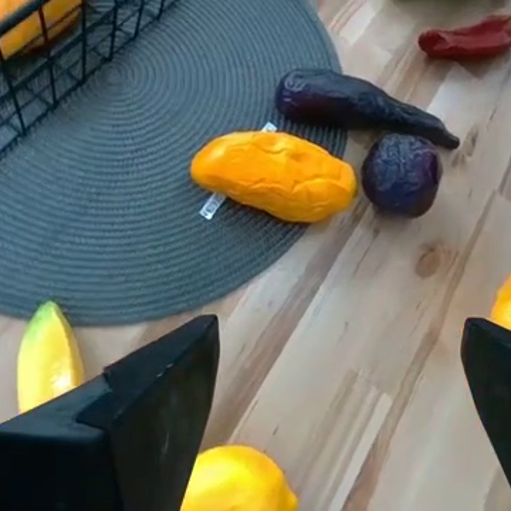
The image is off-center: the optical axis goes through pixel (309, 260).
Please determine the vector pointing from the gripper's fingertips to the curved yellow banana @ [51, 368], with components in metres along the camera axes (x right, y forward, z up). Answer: (-0.155, 0.149, -0.042)
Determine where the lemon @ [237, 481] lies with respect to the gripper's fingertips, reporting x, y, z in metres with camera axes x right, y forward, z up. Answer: (-0.049, 0.142, -0.103)
